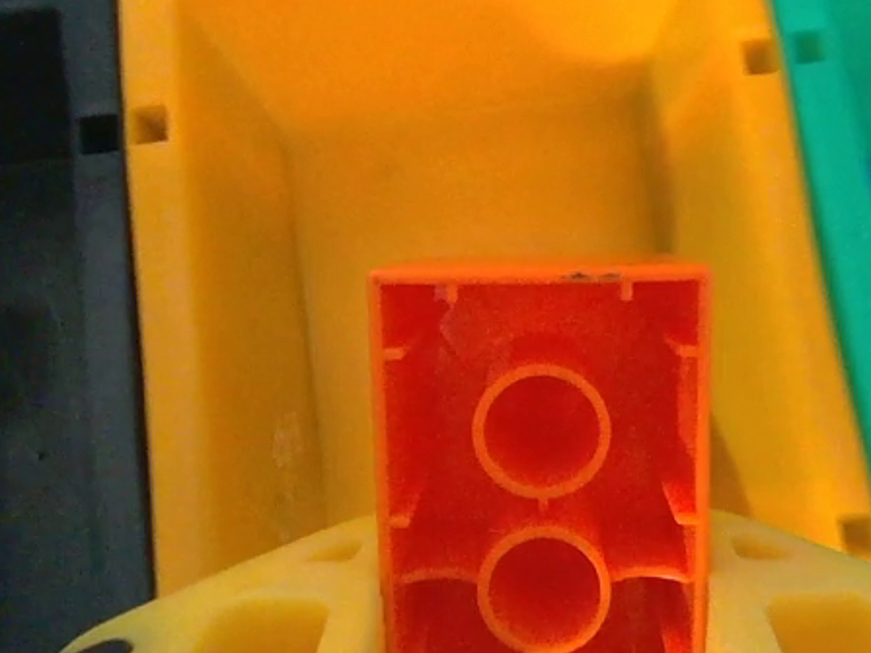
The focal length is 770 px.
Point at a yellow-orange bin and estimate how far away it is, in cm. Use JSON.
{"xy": [556, 86], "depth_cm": 20.0}
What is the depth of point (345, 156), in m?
0.212
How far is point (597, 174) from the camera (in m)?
0.215
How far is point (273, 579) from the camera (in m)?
0.073
